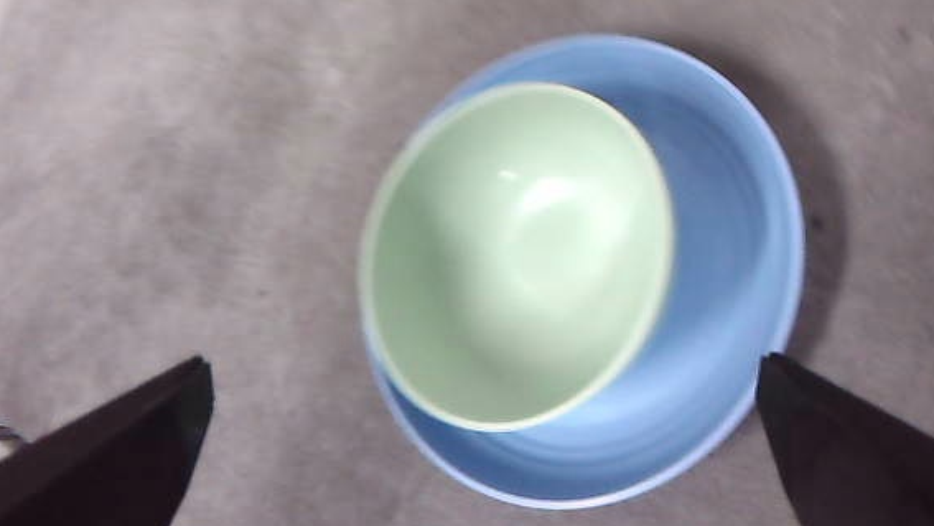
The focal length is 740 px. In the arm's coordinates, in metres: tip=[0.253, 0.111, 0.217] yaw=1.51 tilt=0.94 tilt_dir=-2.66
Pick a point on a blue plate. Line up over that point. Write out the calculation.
Blue plate: at (674, 404)
Going straight down, the gripper lands at: (784, 455)
Error right in the picture: about -0.037 m
Error up in the picture: about 0.020 m
Picture right, in the arm's axes = (cos(yaw), sin(yaw)) = (cos(1.51), sin(1.51)) = (0.061, 0.998)
Picture up, in the arm's axes = (-sin(yaw), cos(yaw)) = (-0.998, 0.061)
Move = error right * picture right + error up * picture up = -0.037 * (0.061, 0.998) + 0.020 * (-0.998, 0.061) = (-0.022, -0.036) m
Goal = tip + move = (0.253, 0.111) + (-0.022, -0.036) = (0.231, 0.075) m
Length of the move = sqrt((-0.022)^2 + (-0.036)^2) = 0.042 m
Already lined up (within 0.02 m)? 0.042 >= 0.02, so no
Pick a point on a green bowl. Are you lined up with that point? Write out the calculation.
Green bowl: at (516, 267)
Going straight down, the gripper lands at: (784, 455)
Error right in the picture: about -0.105 m
Error up in the picture: about 0.085 m
Picture right, in the arm's axes = (cos(yaw), sin(yaw)) = (cos(1.51), sin(1.51)) = (0.061, 0.998)
Picture up, in the arm's axes = (-sin(yaw), cos(yaw)) = (-0.998, 0.061)
Move = error right * picture right + error up * picture up = -0.105 * (0.061, 0.998) + 0.085 * (-0.998, 0.061) = (-0.091, -0.100) m
Goal = tip + move = (0.253, 0.111) + (-0.091, -0.100) = (0.162, 0.011) m
Length of the move = sqrt((-0.091)^2 + (-0.100)^2) = 0.135 m
Lined up (within 0.02 m)? 0.135 >= 0.02, so no
